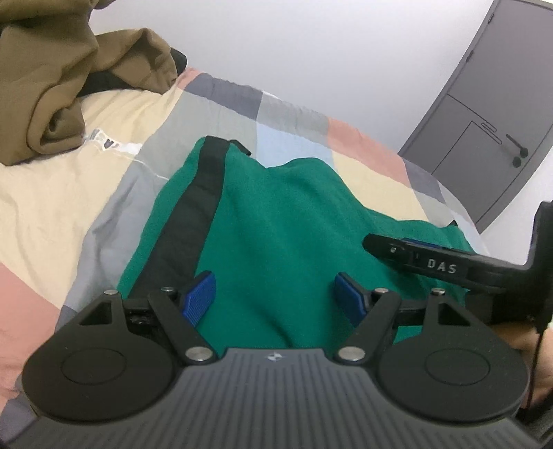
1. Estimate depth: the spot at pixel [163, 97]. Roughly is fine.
40 cm
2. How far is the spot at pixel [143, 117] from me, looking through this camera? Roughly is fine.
35 cm
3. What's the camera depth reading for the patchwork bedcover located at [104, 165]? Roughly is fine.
26 cm
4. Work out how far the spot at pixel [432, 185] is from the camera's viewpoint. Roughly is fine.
67 cm
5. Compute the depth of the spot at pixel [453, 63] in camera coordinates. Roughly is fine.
126 cm
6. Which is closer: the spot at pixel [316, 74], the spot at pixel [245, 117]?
the spot at pixel [245, 117]
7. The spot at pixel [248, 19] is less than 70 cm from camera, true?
no
